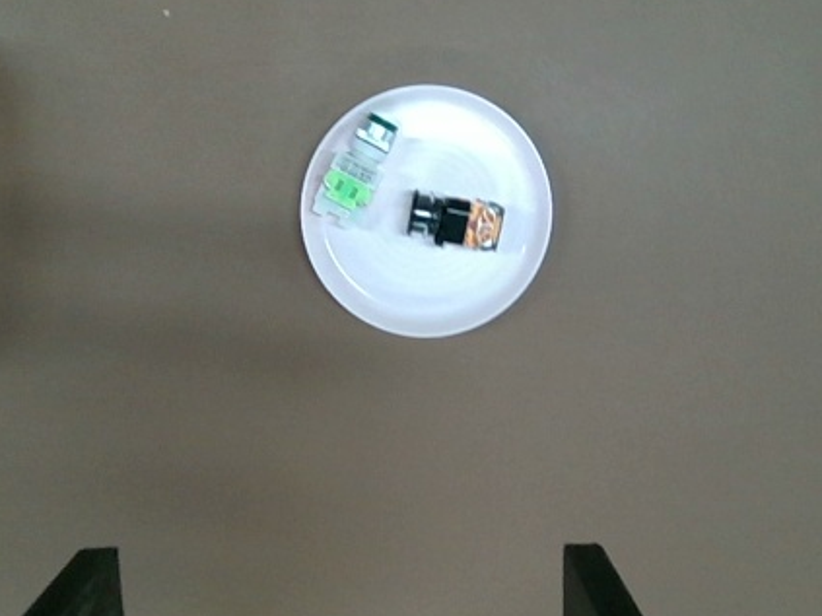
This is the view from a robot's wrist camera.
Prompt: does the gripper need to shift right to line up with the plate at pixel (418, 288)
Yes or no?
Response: Yes

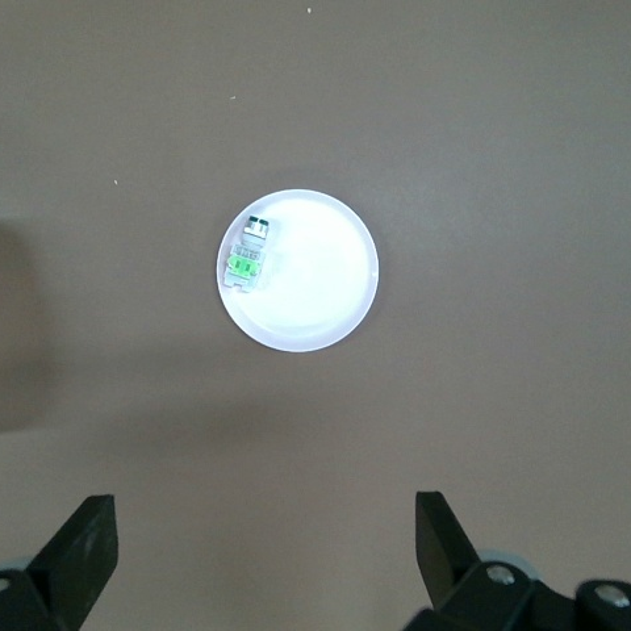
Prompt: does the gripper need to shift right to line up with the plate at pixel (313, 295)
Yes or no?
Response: Yes

